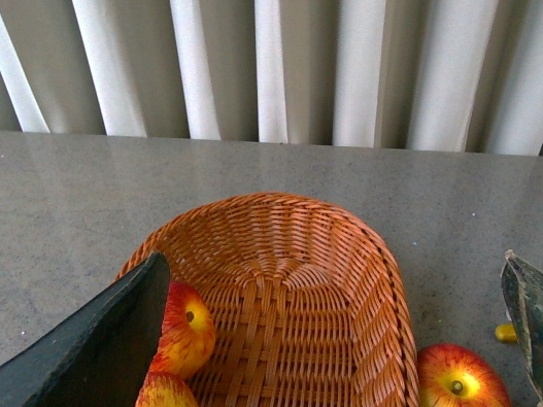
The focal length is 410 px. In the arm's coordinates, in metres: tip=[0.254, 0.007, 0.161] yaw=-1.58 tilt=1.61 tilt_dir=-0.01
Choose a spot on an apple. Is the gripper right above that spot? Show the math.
Apple: pixel (461, 388)
Spot straight below the gripper: below the picture
Gap right in the picture: about 0.107 m
Gap up in the picture: about 0.094 m
Picture right, in the arm's axes = (cos(yaw), sin(yaw)) = (cos(-1.58), sin(-1.58)) = (-0.009, -1.000)
Picture up, in the arm's axes = (-sin(yaw), cos(yaw)) = (1.000, -0.009)
Move = gap right * picture right + gap up * picture up = 0.107 * (-0.009, -1.000) + 0.094 * (1.000, -0.009) = (0.093, -0.108) m
New position = tip + move = (0.254, 0.007) + (0.093, -0.108) = (0.347, -0.101) m
Distance to move = sqrt(0.093^2 + (-0.108)^2) = 0.143 m
Lined up (within 0.02 m)? 0.143 >= 0.02, so no
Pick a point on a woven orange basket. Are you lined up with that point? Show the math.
Woven orange basket: pixel (298, 282)
Spot straight below the gripper: below the picture
Gap right in the picture: about 0.002 m
Gap up in the picture: about 0.232 m
Picture right, in the arm's axes = (cos(yaw), sin(yaw)) = (cos(-1.58), sin(-1.58)) = (-0.009, -1.000)
Picture up, in the arm's axes = (-sin(yaw), cos(yaw)) = (1.000, -0.009)
Move = gap right * picture right + gap up * picture up = 0.002 * (-0.009, -1.000) + 0.232 * (1.000, -0.009) = (0.232, -0.004) m
New position = tip + move = (0.254, 0.007) + (0.232, -0.004) = (0.486, 0.003) m
Distance to move = sqrt(0.232^2 + (-0.004)^2) = 0.232 m
Lined up (within 0.02 m)? 0.232 >= 0.02, so no
